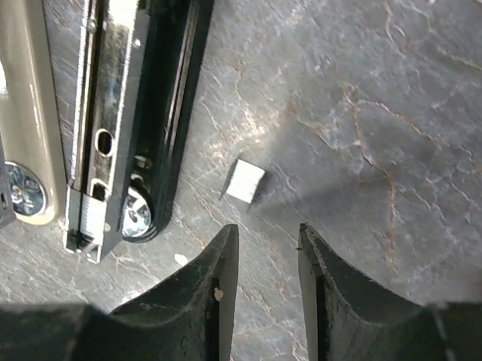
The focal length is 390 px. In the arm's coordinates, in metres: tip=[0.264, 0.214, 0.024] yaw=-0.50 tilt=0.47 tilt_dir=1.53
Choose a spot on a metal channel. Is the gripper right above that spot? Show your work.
Metal channel: pixel (115, 28)
Where the gripper would land: (274, 216)
Error right in the picture ≈ -0.040 m
Error up in the picture ≈ 0.075 m
Picture right, in the arm's axes = (cos(yaw), sin(yaw)) = (cos(-0.50), sin(-0.50)) = (0.878, -0.479)
Picture up, in the arm's axes = (-sin(yaw), cos(yaw)) = (0.479, 0.878)
Move = error right × picture right + error up × picture up = -0.040 × (0.878, -0.479) + 0.075 × (0.479, 0.878) = (0.001, 0.085) m
Goal = tip + move = (0.264, 0.214) + (0.001, 0.085) = (0.265, 0.299) m
Length of the move = √(0.001² + 0.085²) = 0.085 m
Lined up (within 0.02 m)? 0.085 ≥ 0.02, so no
